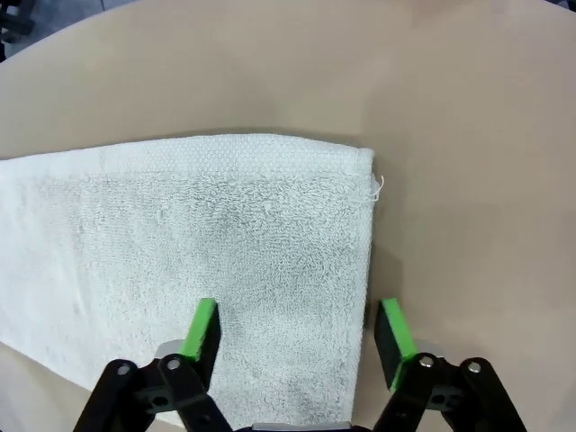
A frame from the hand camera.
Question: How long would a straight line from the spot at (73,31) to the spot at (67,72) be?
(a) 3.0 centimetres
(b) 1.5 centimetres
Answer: a

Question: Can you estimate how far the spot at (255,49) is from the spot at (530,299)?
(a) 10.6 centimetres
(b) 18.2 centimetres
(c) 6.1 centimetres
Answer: b

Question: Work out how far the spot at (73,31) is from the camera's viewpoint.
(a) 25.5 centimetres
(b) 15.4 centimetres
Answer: b

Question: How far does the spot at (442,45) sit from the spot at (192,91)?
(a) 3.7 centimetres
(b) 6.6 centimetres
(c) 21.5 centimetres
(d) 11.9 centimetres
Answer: d

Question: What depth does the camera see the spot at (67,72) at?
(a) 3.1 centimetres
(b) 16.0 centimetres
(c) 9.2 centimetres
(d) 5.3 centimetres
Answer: b

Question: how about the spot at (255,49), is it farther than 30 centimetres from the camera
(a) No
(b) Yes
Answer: a

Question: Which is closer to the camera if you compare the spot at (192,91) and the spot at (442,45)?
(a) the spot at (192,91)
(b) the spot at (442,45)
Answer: b

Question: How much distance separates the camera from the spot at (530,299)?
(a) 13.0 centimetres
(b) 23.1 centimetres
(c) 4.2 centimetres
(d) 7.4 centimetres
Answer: a

